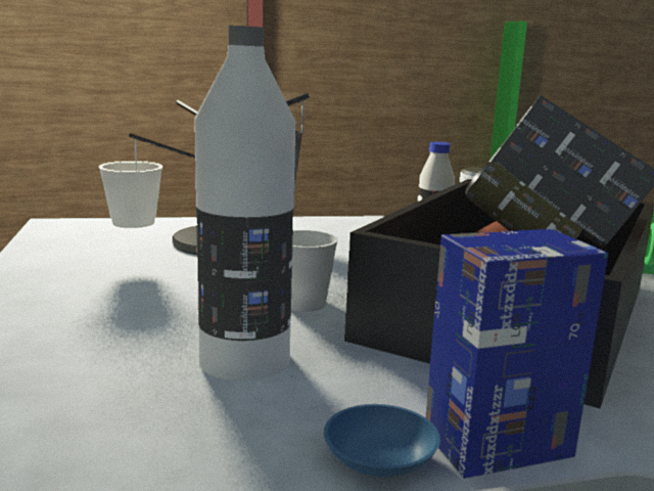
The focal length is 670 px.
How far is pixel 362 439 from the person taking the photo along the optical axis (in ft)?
1.719

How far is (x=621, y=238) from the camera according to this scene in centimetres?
89.3

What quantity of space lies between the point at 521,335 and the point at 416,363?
0.213 metres

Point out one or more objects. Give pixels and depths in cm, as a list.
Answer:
- box (576, 170): 75.3 cm
- can (516, 203): 73.8 cm
- cup (132, 192): 85.8 cm

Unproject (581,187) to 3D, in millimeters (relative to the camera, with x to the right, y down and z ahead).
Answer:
(290, -66, 750)

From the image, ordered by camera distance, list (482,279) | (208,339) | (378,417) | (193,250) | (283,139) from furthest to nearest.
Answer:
(193,250), (208,339), (283,139), (378,417), (482,279)

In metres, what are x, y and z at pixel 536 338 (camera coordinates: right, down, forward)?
(0.149, 0.066, 0.468)

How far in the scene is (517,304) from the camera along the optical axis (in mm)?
455

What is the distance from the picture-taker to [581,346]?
484 mm

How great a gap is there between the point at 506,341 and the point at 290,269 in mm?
232

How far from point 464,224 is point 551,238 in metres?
0.484

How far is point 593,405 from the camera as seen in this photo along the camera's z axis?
59.0 cm

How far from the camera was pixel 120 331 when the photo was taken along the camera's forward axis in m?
0.714

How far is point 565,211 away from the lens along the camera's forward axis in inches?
29.66

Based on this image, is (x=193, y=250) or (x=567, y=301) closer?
(x=567, y=301)

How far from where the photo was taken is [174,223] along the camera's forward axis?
1143 mm

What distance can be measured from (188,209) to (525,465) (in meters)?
2.459

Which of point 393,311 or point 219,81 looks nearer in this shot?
point 219,81
